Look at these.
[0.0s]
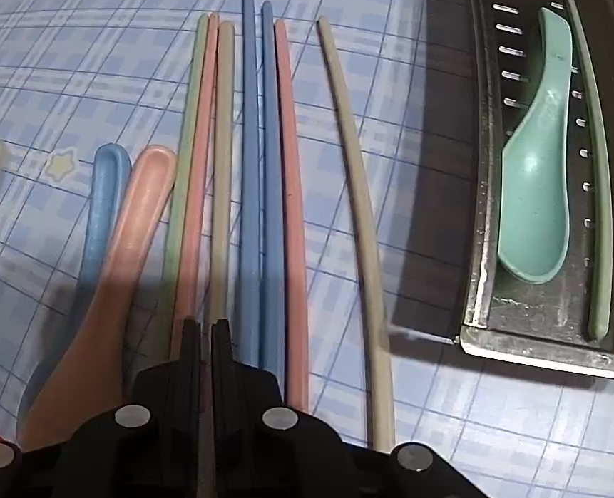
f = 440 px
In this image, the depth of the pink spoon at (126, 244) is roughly 15.4 centimetres.
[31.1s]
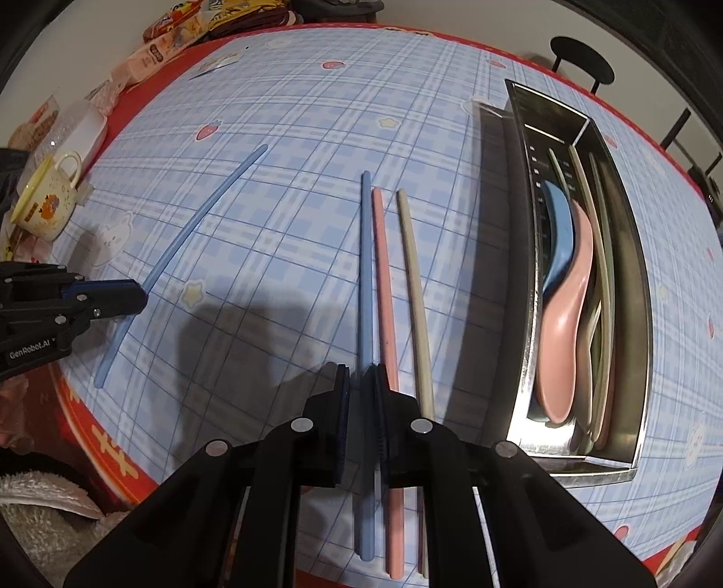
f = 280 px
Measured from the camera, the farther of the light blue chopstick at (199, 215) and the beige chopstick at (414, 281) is the light blue chopstick.
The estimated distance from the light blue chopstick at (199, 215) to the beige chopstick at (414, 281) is 15.4 centimetres.
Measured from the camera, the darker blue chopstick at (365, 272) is 14.5 centimetres away.
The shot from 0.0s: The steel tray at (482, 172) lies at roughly 11.9 centimetres from the camera.
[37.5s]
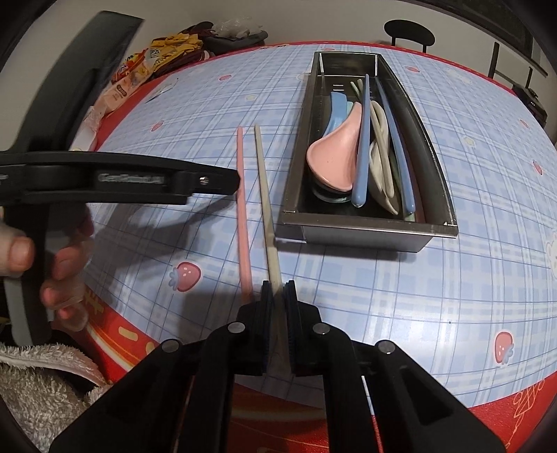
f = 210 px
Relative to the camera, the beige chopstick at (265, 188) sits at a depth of 17.1 centimetres.
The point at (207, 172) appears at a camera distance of 11.8 centimetres.
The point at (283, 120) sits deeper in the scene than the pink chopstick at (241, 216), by 5.0 centimetres.
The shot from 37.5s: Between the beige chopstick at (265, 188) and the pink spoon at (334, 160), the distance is 6.3 centimetres.
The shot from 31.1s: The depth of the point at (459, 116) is 19.2 centimetres.
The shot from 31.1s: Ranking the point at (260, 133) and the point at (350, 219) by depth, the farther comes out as the point at (260, 133).
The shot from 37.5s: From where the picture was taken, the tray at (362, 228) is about 9.7 centimetres away.
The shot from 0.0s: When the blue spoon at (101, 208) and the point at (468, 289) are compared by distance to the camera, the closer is the point at (468, 289).
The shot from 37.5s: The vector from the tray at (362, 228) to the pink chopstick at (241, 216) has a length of 9.5 centimetres.
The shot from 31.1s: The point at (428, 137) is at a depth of 18.1 centimetres.
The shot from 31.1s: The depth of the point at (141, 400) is 12.8 centimetres.
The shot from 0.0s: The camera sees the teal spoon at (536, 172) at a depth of 14.8 centimetres.
